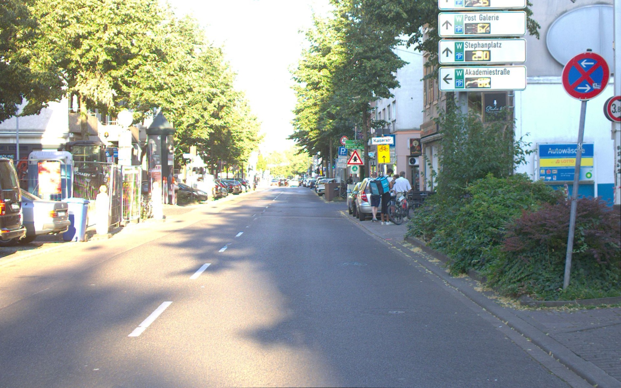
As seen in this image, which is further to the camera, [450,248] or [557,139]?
[557,139]

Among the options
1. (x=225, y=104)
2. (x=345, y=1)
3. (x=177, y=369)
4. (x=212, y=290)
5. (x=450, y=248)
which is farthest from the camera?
(x=225, y=104)

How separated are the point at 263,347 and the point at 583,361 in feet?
9.06

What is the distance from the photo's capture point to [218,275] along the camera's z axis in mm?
16803

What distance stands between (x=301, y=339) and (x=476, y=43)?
13928 millimetres

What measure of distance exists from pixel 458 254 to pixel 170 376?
36.9ft

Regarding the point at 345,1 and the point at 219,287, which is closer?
the point at 219,287

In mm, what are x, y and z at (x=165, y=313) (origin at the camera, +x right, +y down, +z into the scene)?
(-1590, 1365, 12332)

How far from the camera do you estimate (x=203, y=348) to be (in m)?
9.72

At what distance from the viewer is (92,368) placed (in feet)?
28.9

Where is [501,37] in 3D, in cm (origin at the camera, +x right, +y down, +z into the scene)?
(436, -342, 2507)

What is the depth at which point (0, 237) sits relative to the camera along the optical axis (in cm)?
2008

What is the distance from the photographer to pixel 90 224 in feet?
89.9

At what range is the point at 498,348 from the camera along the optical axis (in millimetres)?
9883

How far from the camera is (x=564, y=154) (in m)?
34.9

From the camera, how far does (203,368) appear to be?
28.6ft

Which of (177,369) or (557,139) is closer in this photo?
(177,369)

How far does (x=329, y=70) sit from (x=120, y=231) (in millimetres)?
22680

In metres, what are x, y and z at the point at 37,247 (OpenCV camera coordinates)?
(-5.97, 1.25, 24.39)

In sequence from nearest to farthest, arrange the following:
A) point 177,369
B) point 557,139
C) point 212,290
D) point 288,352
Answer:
point 177,369 → point 288,352 → point 212,290 → point 557,139

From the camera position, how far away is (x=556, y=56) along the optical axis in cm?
3534

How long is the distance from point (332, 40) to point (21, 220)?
2896 centimetres

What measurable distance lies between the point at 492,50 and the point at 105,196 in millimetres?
15184
